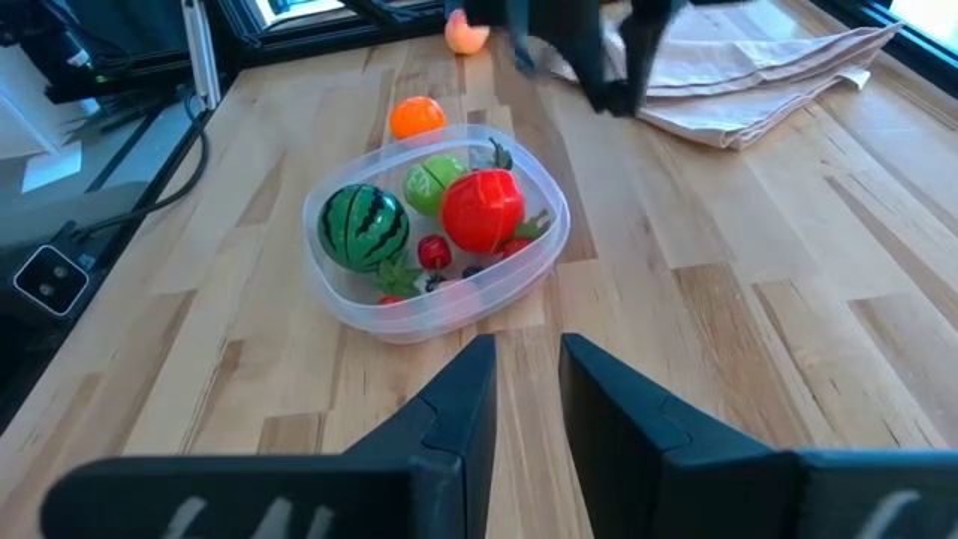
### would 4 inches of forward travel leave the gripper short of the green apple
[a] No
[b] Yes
b

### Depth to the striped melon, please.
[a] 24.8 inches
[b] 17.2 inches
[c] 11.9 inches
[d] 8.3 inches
c

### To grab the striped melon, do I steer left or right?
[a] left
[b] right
a

